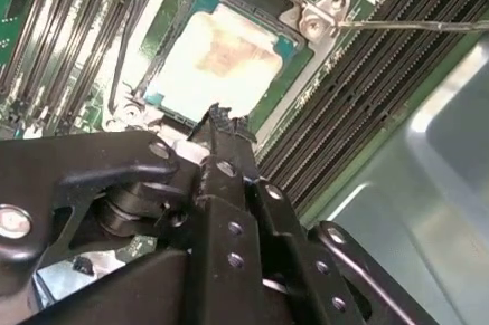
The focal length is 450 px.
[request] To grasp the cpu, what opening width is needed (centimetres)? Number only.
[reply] 4.3
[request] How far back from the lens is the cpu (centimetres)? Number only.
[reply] 17.9
